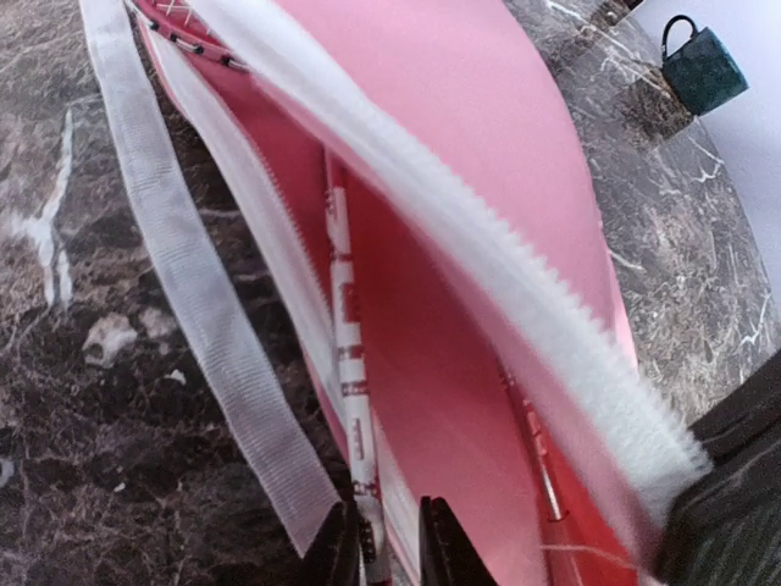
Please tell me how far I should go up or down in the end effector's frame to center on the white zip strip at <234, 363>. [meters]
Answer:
up by 0.024 m
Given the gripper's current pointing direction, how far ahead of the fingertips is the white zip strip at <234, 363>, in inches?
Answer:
1.2 in
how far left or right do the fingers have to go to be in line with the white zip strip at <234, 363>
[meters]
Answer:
left by 0.043 m
